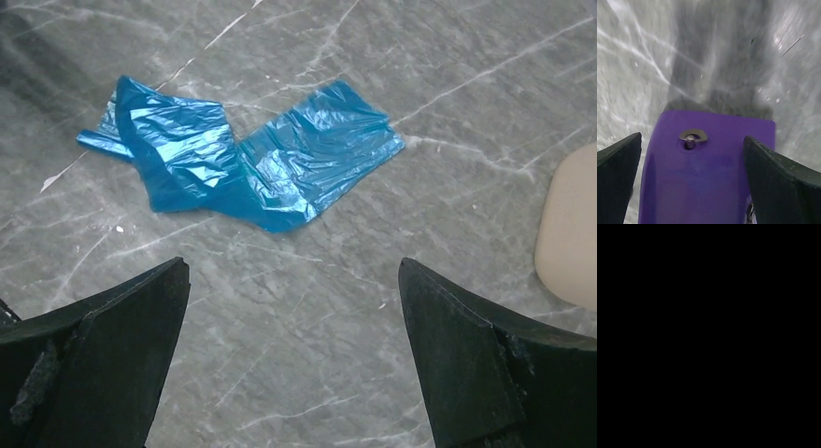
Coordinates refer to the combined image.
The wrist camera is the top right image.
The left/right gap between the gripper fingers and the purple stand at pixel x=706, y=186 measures 0.01 m right.
